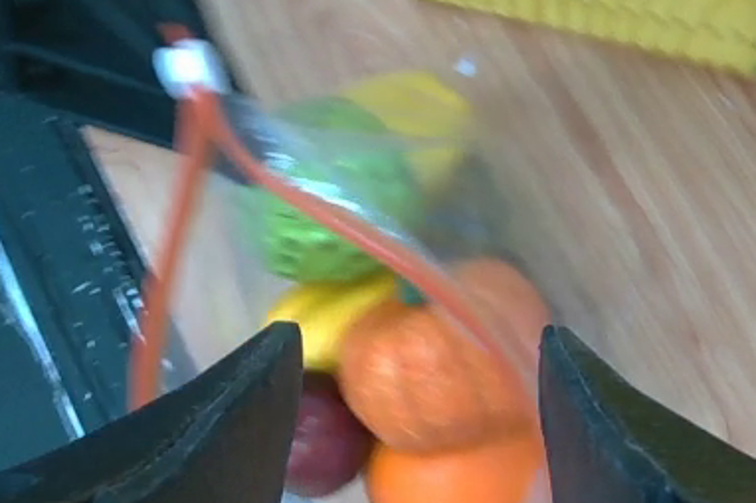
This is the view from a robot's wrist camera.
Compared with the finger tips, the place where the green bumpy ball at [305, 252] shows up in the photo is higher.
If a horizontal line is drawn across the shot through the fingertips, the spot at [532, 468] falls below it.
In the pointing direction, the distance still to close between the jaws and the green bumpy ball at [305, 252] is 102 mm.
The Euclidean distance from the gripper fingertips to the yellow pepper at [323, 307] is 153 mm.
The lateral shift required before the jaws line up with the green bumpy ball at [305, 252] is 48 mm left.
